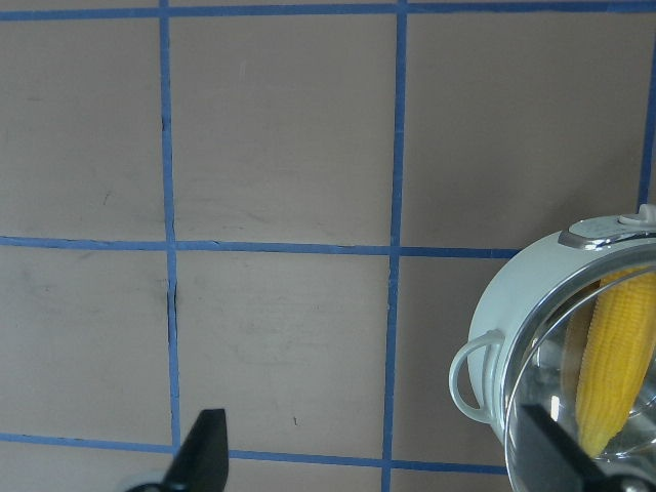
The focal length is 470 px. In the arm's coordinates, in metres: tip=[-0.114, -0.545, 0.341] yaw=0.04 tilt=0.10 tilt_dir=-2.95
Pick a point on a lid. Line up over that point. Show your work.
Lid: pixel (586, 366)
Going straight down, the gripper lands at: (373, 263)
Offset right in the image ≈ 0.189 m
Offset up in the image ≈ -0.082 m
Image right, in the arm's axes = (cos(yaw), sin(yaw)) = (cos(0.04), sin(0.04)) = (0.999, 0.040)
Image up, in the arm's axes = (-sin(yaw), cos(yaw)) = (-0.040, 0.999)
Move = offset right × image right + offset up × image up = 0.189 × (0.999, 0.040) + (-0.082) × (-0.040, 0.999) = (0.192, -0.074) m
Goal = tip + move = (-0.114, -0.545) + (0.192, -0.074) = (0.078, -0.619) m
Distance to move = √(0.192² + (-0.074)²) = 0.206 m
Lined up to begin with (within 0.02 m)? 0.206 ≥ 0.02, so no
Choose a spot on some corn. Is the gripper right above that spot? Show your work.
Corn: pixel (620, 343)
Going straight down, the gripper lands at: (373, 263)
Offset right in the image ≈ 0.206 m
Offset up in the image ≈ -0.054 m
Image right, in the arm's axes = (cos(yaw), sin(yaw)) = (cos(0.04), sin(0.04)) = (0.999, 0.040)
Image up, in the arm's axes = (-sin(yaw), cos(yaw)) = (-0.040, 0.999)
Move = offset right × image right + offset up × image up = 0.206 × (0.999, 0.040) + (-0.054) × (-0.040, 0.999) = (0.208, -0.046) m
Goal = tip + move = (-0.114, -0.545) + (0.208, -0.046) = (0.094, -0.591) m
Distance to move = √(0.208² + (-0.046)²) = 0.213 m
Lined up (within 0.02 m)? 0.213 ≥ 0.02, so no
